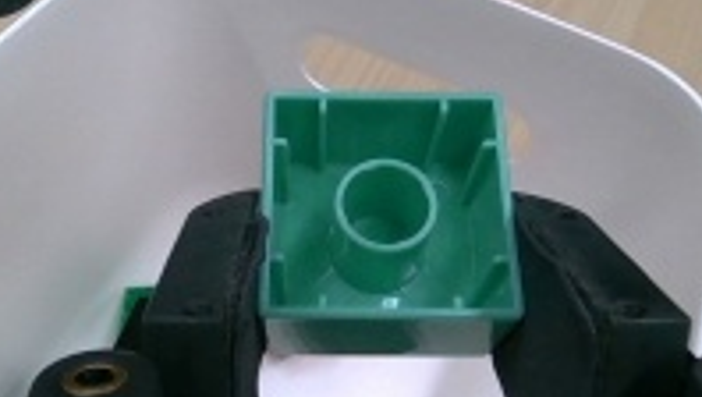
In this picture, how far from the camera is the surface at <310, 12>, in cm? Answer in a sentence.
The estimated depth of the surface at <310, 12> from the camera is 25.2 cm.
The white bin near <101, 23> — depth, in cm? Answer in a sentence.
Along the camera's viewing axis, the white bin near <101, 23> is 22.9 cm out.
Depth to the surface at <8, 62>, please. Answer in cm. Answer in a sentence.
Seen from the camera, the surface at <8, 62> lies at a depth of 20.0 cm.
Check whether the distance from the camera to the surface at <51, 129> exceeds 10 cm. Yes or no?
Yes
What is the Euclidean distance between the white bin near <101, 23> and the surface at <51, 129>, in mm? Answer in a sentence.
The surface at <51, 129> lies at a distance from the white bin near <101, 23> of about 35 mm.
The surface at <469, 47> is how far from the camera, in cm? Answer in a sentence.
In camera coordinates, the surface at <469, 47> has a depth of 23.5 cm.
